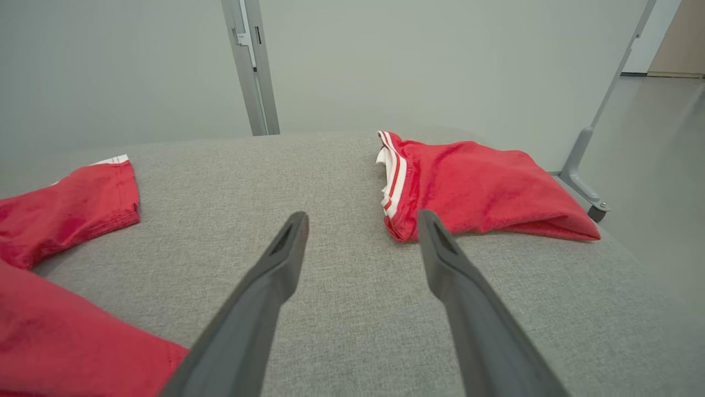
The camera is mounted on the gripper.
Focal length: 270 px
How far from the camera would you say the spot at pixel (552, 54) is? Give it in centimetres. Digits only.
70.2

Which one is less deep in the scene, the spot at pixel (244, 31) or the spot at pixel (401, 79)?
spot at pixel (244, 31)

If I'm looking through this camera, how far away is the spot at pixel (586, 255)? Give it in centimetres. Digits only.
24.2

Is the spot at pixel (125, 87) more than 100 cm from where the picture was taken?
No.

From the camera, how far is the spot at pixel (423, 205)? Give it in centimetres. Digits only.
24.7

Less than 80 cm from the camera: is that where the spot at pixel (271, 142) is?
Yes.

